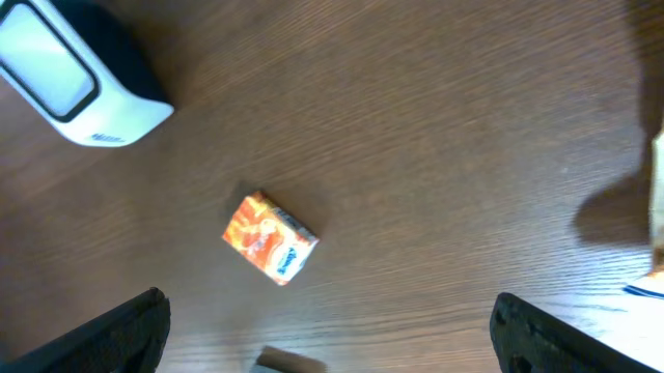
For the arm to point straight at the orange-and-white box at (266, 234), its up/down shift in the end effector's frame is 9 centimeters down.
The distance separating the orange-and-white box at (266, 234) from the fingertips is 21 centimeters.
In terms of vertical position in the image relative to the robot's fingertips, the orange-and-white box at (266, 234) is further up.
